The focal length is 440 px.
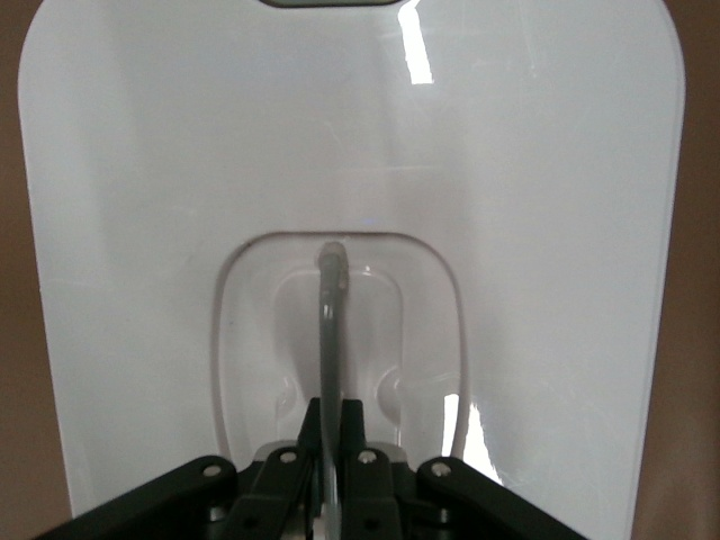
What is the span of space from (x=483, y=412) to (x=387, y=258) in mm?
71

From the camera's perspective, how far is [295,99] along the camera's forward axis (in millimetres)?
153

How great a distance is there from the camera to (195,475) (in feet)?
0.354

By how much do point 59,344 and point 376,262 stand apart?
12.8 centimetres

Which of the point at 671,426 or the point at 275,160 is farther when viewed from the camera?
the point at 671,426

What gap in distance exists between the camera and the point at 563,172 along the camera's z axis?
15.5 centimetres

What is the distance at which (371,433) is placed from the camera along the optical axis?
0.175 meters

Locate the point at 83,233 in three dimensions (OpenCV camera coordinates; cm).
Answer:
(-10.6, -1.6, 16.5)

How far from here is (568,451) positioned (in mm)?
173

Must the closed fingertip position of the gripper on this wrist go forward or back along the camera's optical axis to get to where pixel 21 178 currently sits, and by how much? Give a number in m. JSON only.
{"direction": "forward", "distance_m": 0.023}

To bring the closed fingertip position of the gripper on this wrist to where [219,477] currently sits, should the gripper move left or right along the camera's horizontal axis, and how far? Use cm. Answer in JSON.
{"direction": "left", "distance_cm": 2.5}

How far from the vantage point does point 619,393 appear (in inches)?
6.56

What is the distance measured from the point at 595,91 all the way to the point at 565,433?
0.420ft

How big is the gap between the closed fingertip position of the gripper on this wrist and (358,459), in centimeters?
5.0

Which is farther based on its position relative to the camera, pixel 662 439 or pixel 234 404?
pixel 662 439

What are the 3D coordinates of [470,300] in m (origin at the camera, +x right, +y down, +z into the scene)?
(0.040, 0.010, 0.164)

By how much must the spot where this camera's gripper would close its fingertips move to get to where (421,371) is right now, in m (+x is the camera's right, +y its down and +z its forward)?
(0.032, -0.025, 0.002)

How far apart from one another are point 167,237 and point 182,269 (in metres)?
0.013

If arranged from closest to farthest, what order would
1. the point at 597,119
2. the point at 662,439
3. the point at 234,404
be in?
the point at 597,119
the point at 234,404
the point at 662,439

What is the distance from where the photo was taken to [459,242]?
0.525 feet

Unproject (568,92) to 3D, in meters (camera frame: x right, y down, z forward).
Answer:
(0.071, -0.063, 0.150)

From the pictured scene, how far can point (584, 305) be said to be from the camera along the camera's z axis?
0.550 ft

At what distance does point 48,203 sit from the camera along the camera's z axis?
189 mm

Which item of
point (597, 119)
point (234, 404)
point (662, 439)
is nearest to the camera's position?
point (597, 119)

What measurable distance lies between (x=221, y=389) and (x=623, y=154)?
0.569 feet

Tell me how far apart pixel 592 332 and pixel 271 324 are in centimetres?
12.3

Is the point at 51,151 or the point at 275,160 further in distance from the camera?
the point at 51,151
